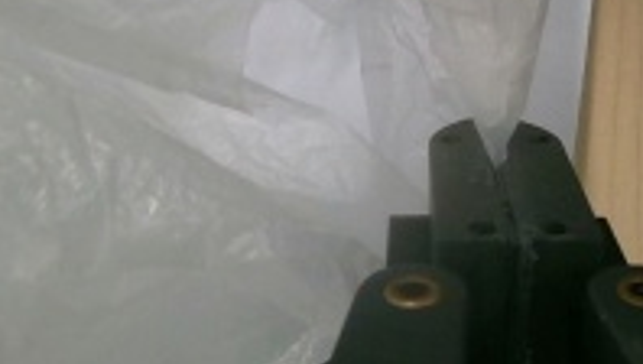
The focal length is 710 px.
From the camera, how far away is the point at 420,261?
8.8 cm

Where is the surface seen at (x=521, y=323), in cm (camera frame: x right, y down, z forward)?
(2.4, 1.7, 8.1)

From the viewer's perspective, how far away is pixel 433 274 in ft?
0.24

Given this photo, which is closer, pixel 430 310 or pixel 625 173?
pixel 430 310

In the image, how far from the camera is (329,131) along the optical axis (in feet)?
0.59

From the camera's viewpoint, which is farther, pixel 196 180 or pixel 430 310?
pixel 196 180

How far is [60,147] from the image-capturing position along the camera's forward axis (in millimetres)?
196

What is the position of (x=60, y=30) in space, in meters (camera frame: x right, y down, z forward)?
(-0.074, -0.044, 0.214)

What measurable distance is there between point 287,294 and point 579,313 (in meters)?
0.10

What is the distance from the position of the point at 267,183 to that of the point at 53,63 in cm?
7.5

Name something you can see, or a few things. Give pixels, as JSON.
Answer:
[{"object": "film", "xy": [466, 37]}]

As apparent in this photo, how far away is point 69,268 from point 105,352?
0.079 feet

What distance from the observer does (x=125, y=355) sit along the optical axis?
17.5 centimetres

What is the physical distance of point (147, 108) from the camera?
0.20m

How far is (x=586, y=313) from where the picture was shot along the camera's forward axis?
0.07m

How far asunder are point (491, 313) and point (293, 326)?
0.09m

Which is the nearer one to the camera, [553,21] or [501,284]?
[501,284]

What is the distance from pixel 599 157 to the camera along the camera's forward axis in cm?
16.4
